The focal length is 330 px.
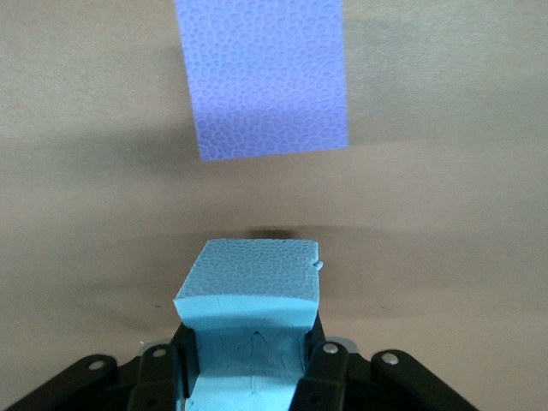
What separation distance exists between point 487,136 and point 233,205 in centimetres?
14.2

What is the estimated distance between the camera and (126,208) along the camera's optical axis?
0.641ft

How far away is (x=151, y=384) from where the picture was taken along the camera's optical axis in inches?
3.74

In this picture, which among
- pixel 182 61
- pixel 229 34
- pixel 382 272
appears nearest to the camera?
pixel 229 34

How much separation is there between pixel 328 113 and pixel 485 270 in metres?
0.137

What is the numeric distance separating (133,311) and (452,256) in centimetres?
20.3

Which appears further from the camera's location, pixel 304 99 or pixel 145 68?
pixel 145 68

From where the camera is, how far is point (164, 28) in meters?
0.165

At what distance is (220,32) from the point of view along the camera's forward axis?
0.455 feet

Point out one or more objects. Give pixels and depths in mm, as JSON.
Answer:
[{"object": "blue block", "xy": [253, 287], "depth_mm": 140}, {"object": "table", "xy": [445, 214], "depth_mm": 187}, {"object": "purple block", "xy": [261, 77], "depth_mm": 144}]

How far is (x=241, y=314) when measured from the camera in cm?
13.5

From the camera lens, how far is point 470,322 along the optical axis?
0.680 feet

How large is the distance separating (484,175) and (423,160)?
0.114 feet

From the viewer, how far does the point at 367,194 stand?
0.186 metres

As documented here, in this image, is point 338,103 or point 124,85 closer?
point 338,103

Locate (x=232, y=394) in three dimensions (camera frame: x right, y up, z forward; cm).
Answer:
(-1.9, -8.0, 14.0)

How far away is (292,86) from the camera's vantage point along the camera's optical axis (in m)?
0.145

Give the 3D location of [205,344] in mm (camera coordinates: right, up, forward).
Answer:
(-30, -58, 138)
